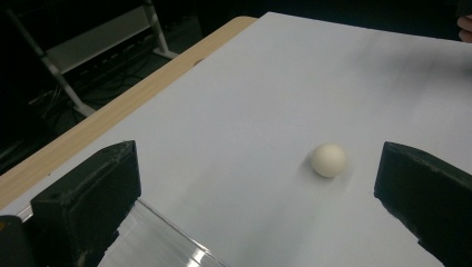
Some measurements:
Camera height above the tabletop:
27 centimetres
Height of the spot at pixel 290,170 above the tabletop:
0 centimetres
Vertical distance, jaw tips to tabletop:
18 centimetres
